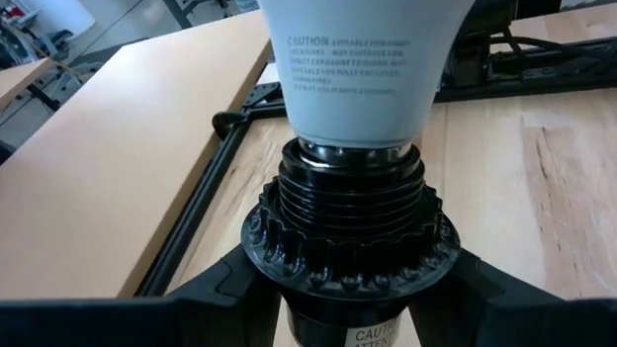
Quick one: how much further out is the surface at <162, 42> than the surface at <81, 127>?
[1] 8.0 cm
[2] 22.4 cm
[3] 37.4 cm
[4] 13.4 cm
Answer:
2
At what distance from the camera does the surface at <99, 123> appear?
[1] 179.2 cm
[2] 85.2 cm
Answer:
2
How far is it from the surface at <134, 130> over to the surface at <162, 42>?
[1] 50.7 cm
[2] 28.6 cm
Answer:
1
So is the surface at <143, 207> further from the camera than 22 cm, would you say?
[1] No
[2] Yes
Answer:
2
